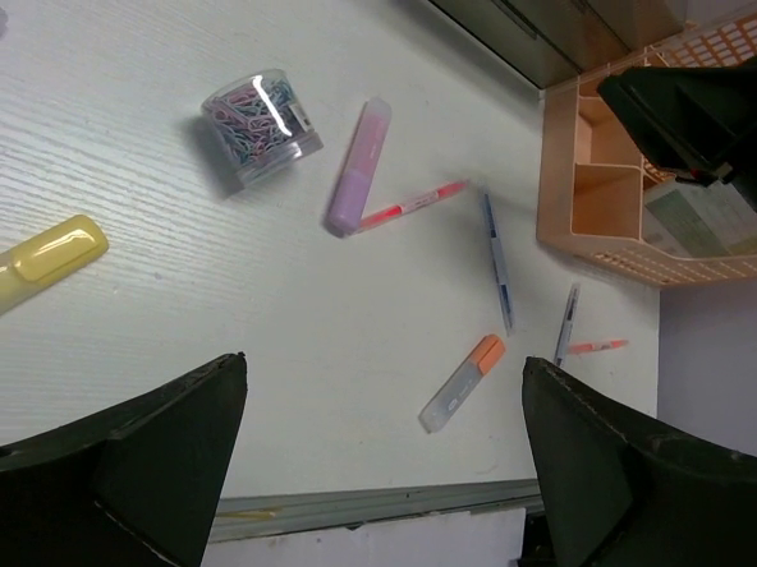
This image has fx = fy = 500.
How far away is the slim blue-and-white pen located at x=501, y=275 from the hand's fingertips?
about 382 mm
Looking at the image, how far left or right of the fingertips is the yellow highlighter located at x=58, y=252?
left 170 mm
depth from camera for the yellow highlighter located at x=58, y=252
about 254 mm
